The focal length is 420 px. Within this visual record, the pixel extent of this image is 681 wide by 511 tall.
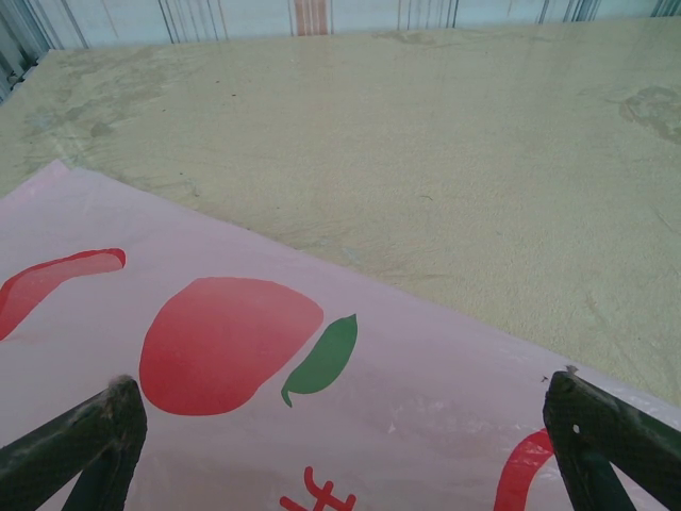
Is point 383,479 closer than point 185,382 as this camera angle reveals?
Yes

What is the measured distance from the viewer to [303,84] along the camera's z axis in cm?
31.9

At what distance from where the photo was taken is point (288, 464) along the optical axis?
0.499 ft

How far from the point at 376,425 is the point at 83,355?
0.425ft

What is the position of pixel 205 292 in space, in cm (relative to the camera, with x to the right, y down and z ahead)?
(-6.2, 1.9, 19.7)

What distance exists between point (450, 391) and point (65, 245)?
8.19 inches

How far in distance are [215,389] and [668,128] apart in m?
0.313

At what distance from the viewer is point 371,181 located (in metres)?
0.244

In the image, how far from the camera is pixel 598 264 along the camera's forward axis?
0.199 metres

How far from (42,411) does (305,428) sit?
0.106 metres

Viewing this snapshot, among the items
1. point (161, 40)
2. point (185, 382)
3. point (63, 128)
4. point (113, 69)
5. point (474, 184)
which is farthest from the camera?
point (161, 40)

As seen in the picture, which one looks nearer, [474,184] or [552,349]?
[552,349]

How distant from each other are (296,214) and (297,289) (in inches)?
1.97

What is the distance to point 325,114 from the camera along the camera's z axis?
29.1 centimetres

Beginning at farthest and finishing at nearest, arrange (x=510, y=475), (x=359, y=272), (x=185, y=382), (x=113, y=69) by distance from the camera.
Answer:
(x=113, y=69) → (x=359, y=272) → (x=185, y=382) → (x=510, y=475)

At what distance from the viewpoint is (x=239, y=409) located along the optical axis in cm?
16.4

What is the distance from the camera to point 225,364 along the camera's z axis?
0.174m

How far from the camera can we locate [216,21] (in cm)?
40.1

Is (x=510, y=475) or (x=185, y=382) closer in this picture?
(x=510, y=475)

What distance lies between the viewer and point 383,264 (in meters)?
0.204

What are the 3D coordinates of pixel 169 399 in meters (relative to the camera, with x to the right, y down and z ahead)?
(-0.067, 0.059, 0.166)

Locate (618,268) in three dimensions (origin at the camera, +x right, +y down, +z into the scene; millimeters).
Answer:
(135, 8, 197)

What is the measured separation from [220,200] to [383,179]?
9.5 cm
